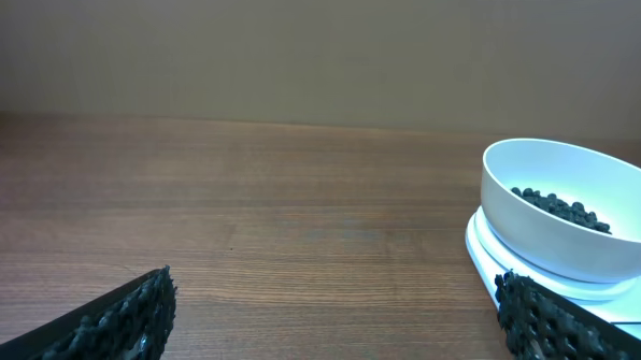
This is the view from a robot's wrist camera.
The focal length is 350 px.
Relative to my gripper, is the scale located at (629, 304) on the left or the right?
right
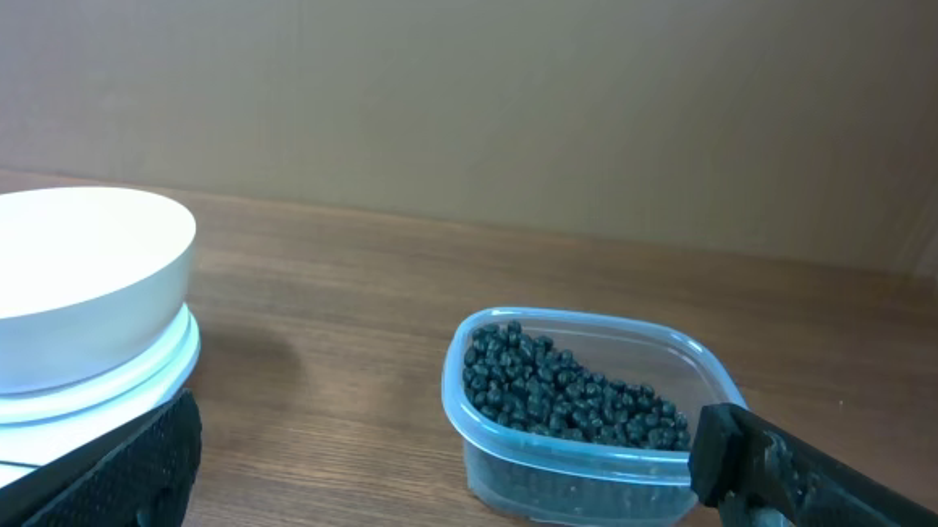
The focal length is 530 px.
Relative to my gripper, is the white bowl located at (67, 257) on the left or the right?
left
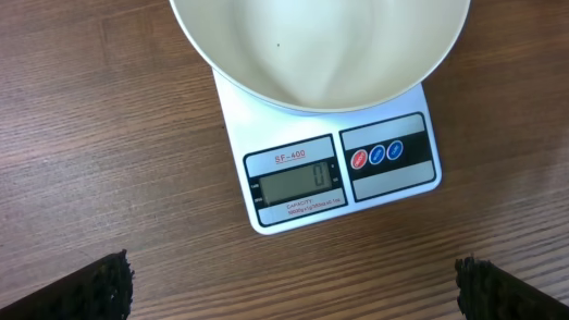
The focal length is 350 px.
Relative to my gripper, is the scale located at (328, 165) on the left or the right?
right
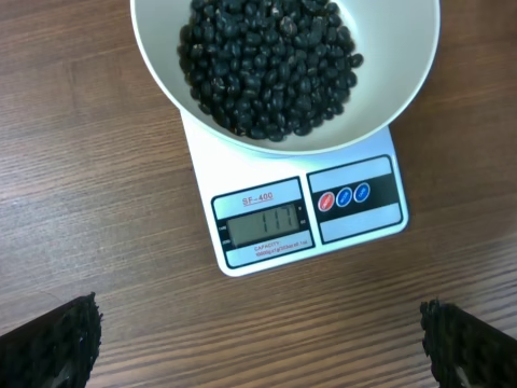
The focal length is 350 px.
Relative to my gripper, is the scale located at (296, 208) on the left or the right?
right
